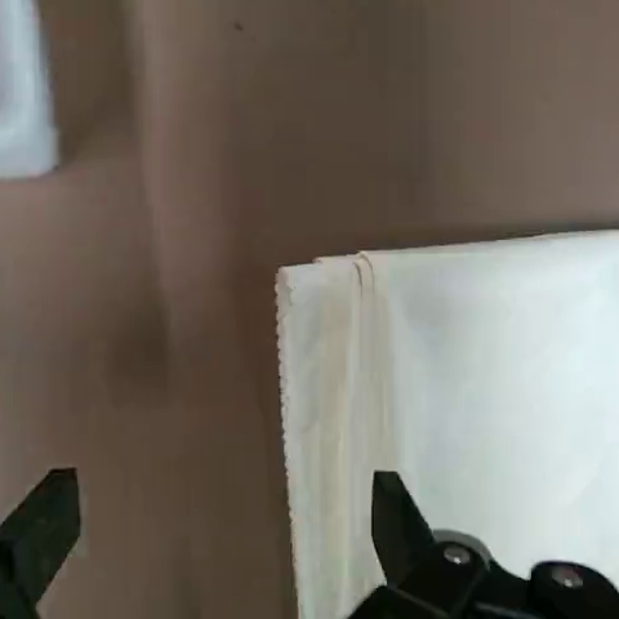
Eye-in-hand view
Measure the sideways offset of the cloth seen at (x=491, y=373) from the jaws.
right 135 mm
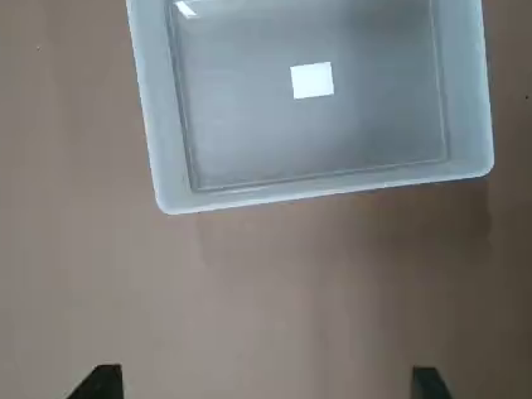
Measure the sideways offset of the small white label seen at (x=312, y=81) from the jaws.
right 19 mm
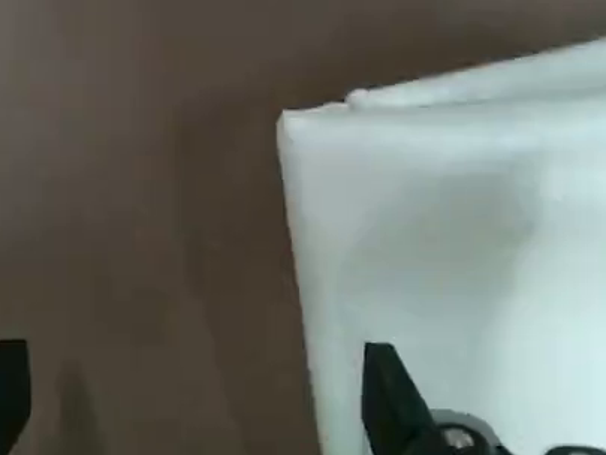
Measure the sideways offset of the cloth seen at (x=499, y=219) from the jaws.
right 83 mm
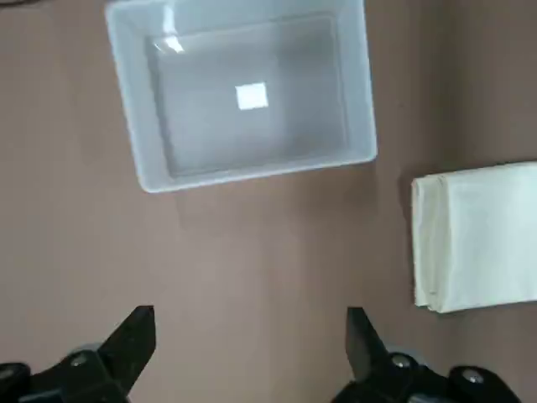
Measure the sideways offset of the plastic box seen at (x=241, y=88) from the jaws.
left 44 mm
